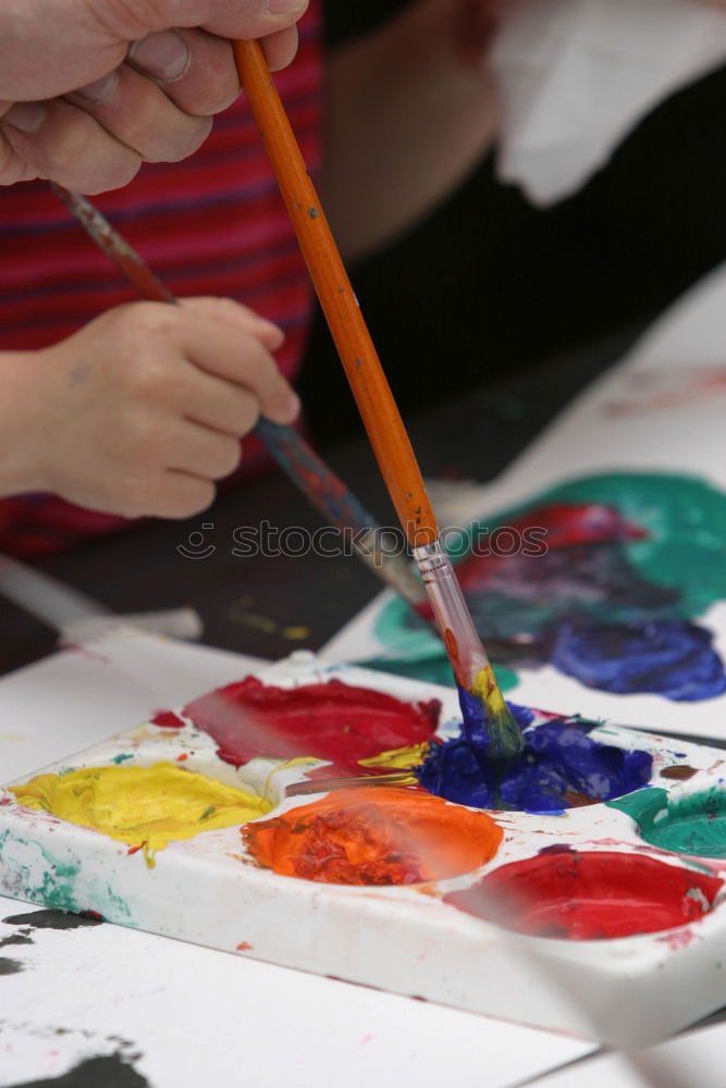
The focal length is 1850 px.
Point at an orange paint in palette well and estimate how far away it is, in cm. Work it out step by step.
Pixel: (373, 839)
Endpoints: (243, 841), (500, 837)
Size in the image = √((500 − 243)² + (841 − 837)²) = 257 px
Physical size ≈ 4.3 cm
Depth = focal length × physical size ÷ size in the image = 1850 × 4.3 ÷ 257 = 31.0 cm
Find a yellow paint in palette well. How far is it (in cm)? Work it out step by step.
Pixel: (143, 802)
Endpoints: (10, 791), (269, 811)
Size in the image = √((269 − 10)² + (811 − 791)²) = 260 px
Physical size ≈ 4.7 cm
Depth = focal length × physical size ÷ size in the image = 1850 × 4.7 ÷ 260 = 33.4 cm
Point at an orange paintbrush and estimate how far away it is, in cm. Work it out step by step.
Pixel: (380, 411)
Endpoints: (244, 41), (505, 754)
Size in the image = √((505 − 244)² + (754 − 41)²) = 759 px
Physical size ≈ 13.9 cm
Depth = focal length × physical size ÷ size in the image = 1850 × 13.9 ÷ 759 = 33.9 cm
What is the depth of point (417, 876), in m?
0.302
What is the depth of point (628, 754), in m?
0.336
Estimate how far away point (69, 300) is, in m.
0.503
